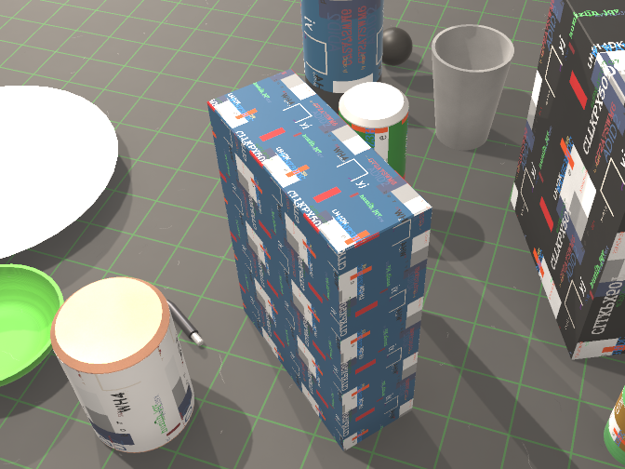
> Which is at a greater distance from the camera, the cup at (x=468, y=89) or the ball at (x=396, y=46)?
That's the ball.
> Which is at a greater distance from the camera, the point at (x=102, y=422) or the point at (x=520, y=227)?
That's the point at (x=520, y=227).
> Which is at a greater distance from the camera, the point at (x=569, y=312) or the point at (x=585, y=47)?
That's the point at (x=569, y=312).
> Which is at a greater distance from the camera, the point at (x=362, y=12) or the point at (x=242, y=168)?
That's the point at (x=362, y=12).
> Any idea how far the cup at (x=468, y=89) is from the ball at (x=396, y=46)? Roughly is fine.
roughly 151 mm
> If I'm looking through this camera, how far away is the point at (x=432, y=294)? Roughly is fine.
I'd say 638 mm.
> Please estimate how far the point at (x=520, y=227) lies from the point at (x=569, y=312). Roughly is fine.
Estimated: 119 mm.
